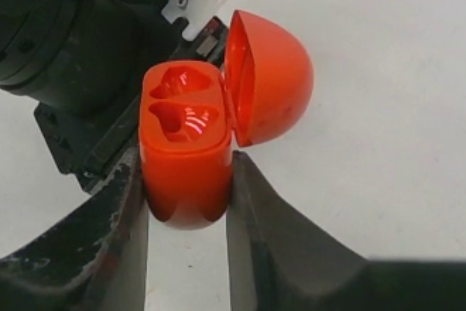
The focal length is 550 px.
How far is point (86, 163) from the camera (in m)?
0.24
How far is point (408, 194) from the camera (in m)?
0.31
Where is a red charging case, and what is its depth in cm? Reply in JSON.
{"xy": [195, 105], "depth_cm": 12.7}
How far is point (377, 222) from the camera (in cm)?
29.6
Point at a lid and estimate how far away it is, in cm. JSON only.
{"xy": [267, 62], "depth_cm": 11.2}
